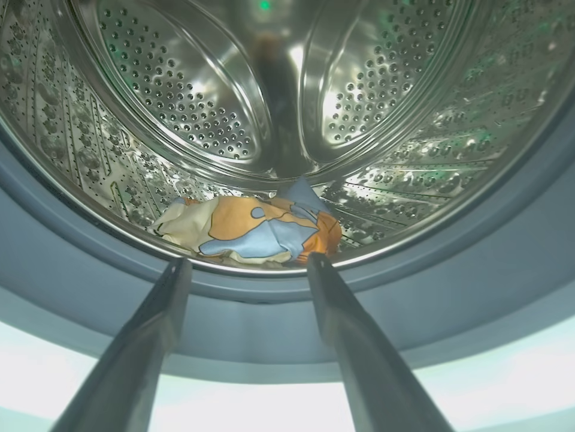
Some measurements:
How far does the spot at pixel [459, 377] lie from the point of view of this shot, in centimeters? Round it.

The camera is 16 cm from the spot at pixel [459, 377].

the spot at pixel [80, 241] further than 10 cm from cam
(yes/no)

yes

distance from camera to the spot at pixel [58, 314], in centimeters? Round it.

Around 14 cm.

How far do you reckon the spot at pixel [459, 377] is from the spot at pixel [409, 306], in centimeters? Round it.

They're about 4 cm apart.

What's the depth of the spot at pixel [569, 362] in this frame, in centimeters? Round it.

The spot at pixel [569, 362] sits about 15 cm away.

